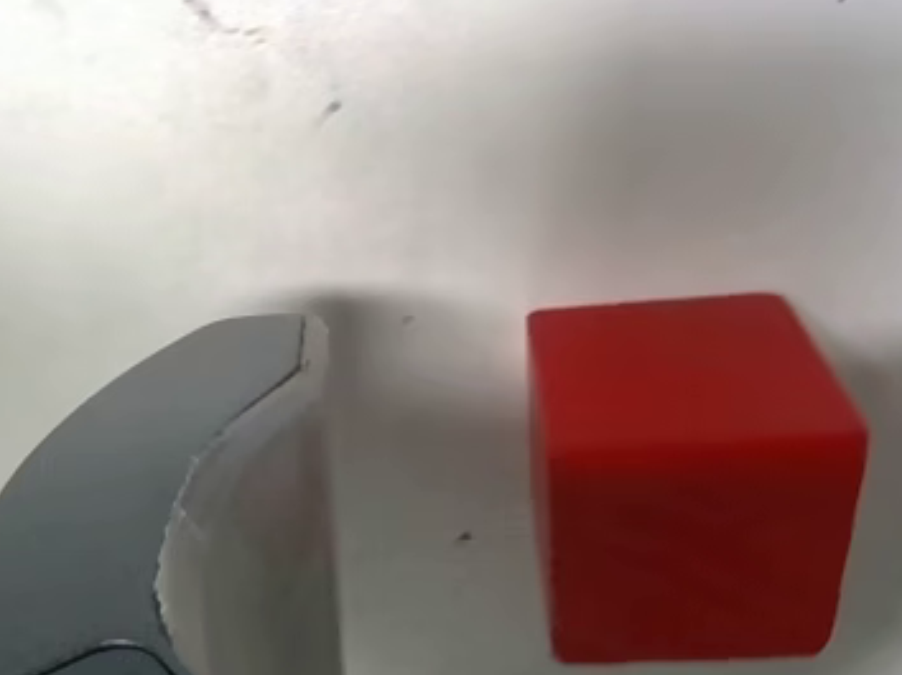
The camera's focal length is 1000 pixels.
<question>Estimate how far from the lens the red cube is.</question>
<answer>126 mm</answer>
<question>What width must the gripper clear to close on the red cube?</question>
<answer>40 mm</answer>
